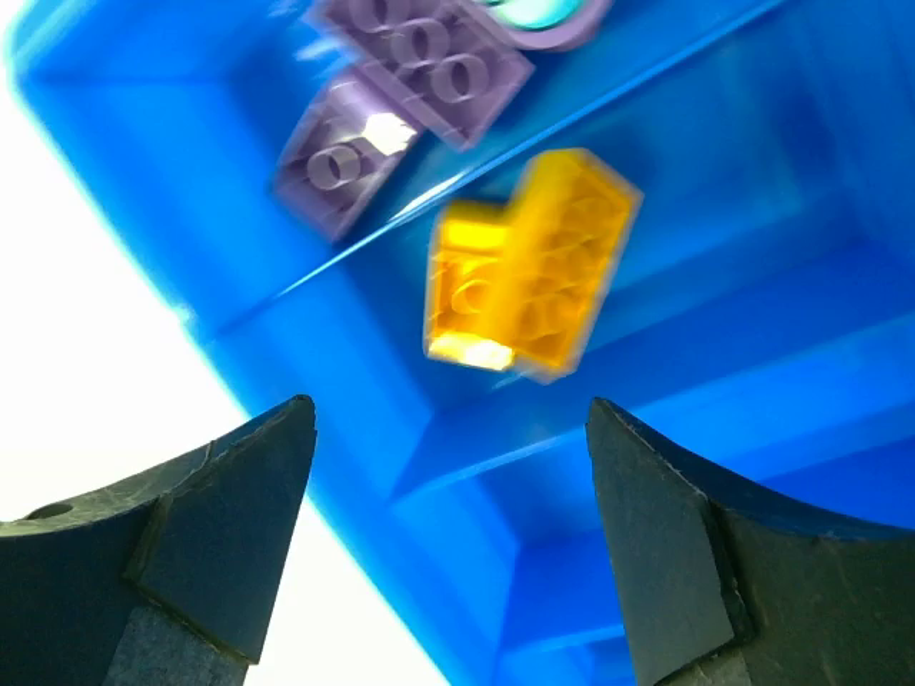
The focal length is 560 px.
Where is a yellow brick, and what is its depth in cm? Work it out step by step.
Location: (532, 266)
Edge pixels: (504, 242), (608, 282)
Size in pixels = √((608 − 504)² + (282 − 242)²) = 111 px
True size ≈ 3.6 cm
Depth = focal length × true size / size in pixels = 560 × 3.6 / 111 = 18.2 cm
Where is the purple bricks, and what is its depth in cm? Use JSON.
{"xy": [408, 87], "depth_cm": 18.0}
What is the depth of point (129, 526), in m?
0.071
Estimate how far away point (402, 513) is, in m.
0.205
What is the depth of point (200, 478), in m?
0.091
